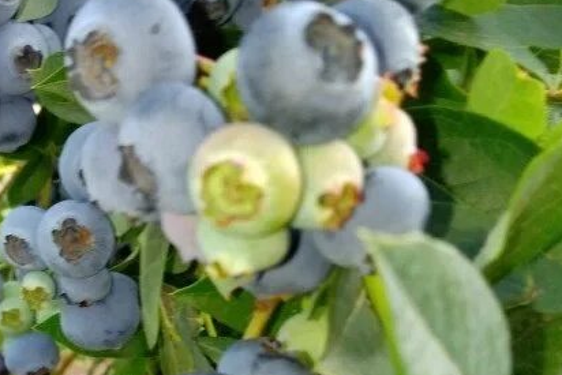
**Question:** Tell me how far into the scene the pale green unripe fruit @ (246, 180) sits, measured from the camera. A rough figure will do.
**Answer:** About 7 inches from the camera.

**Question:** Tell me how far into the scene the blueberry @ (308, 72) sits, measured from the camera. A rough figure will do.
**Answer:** About 7 inches from the camera.

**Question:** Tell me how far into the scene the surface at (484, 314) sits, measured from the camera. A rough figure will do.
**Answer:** About 7 inches from the camera.

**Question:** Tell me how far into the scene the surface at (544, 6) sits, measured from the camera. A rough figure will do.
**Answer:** About 10 inches from the camera.

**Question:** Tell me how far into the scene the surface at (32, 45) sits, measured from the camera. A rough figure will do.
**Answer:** About 12 inches from the camera.

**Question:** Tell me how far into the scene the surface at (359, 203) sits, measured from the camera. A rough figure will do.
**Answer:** About 7 inches from the camera.

